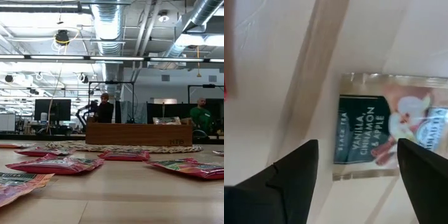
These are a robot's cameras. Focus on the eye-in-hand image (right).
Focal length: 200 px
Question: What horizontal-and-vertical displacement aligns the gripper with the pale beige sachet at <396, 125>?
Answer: Right by 0.02 m; up by 0.01 m

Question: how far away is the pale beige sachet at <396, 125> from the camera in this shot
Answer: 0.12 m

